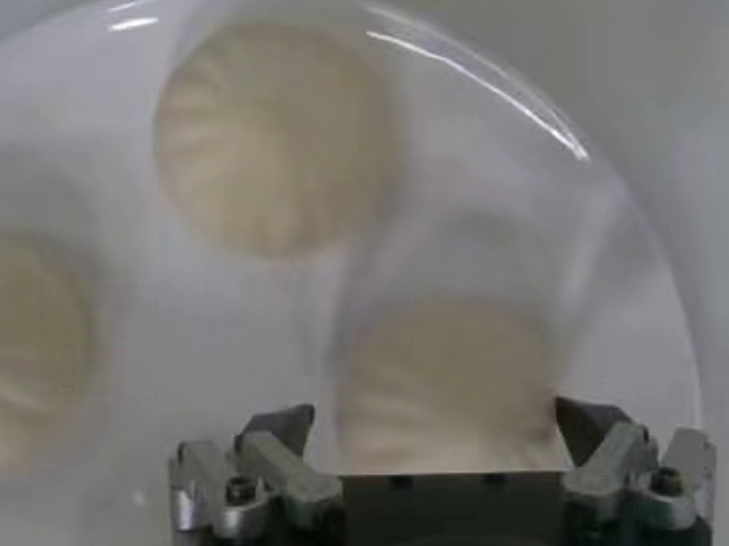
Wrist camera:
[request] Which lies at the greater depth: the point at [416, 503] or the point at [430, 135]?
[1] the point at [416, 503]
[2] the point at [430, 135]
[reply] [2] the point at [430, 135]
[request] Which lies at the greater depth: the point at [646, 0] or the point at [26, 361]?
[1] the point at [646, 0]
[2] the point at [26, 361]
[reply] [1] the point at [646, 0]
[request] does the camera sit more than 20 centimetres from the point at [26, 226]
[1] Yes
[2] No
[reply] [1] Yes
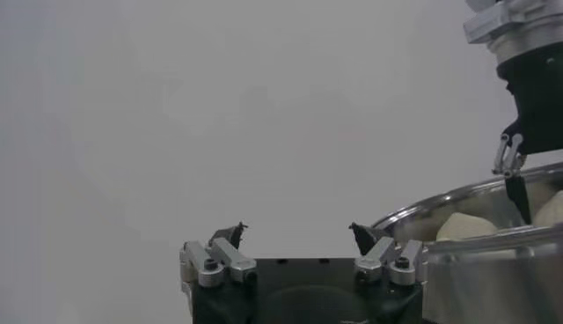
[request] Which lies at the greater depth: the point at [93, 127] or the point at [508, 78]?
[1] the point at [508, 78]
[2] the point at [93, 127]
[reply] [2] the point at [93, 127]
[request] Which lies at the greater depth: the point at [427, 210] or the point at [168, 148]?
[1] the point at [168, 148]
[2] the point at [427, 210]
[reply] [1] the point at [168, 148]
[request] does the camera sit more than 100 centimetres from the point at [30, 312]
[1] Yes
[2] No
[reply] [2] No
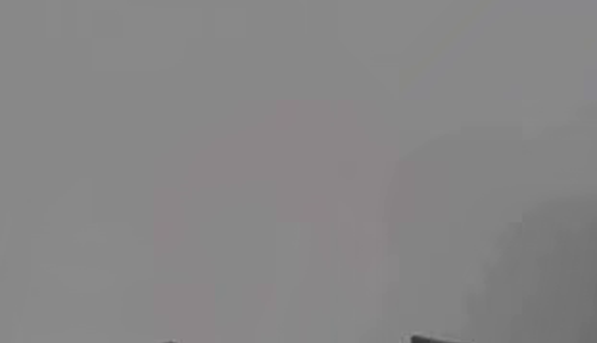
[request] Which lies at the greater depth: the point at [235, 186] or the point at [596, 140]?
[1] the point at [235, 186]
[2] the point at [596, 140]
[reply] [2] the point at [596, 140]
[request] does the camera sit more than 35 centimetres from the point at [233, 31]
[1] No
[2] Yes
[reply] [2] Yes
